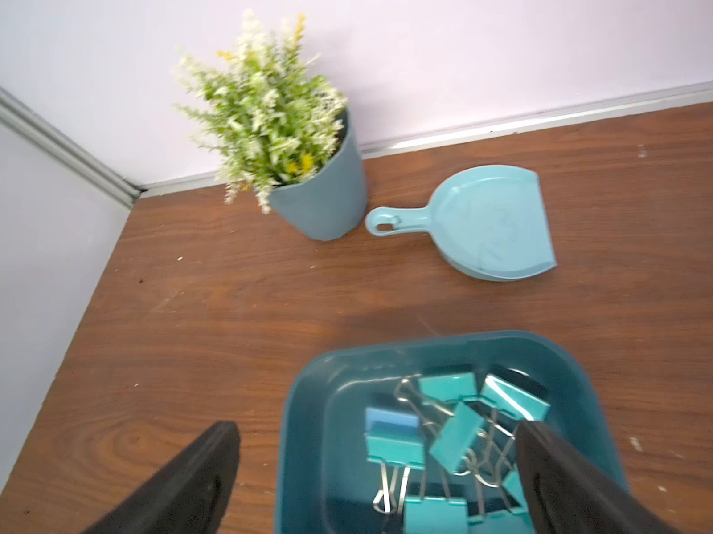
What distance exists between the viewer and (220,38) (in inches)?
14.45

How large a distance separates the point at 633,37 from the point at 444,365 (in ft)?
1.294

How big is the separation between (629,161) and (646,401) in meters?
0.265

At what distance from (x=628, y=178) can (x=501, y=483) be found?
34.9cm

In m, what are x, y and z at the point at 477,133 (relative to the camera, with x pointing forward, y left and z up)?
(0.433, -0.174, 0.180)

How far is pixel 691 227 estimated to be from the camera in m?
0.308

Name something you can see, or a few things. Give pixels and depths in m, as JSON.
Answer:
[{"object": "dustpan", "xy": [492, 222], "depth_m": 0.363}, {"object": "plant pot", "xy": [321, 203], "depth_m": 0.338}]

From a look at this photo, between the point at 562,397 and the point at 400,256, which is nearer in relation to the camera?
the point at 562,397

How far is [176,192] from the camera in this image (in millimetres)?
596

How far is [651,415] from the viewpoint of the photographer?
251 mm

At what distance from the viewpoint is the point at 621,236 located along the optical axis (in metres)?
0.324

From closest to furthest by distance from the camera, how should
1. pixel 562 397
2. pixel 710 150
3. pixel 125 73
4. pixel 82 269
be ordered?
pixel 562 397, pixel 710 150, pixel 125 73, pixel 82 269

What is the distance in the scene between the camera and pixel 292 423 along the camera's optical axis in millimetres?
273

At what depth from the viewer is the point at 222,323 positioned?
0.418 meters

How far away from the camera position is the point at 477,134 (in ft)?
1.420

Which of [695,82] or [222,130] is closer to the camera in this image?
[222,130]

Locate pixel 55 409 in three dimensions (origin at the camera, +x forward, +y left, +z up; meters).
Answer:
(0.432, 0.431, -0.190)

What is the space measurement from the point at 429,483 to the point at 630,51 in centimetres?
48.5
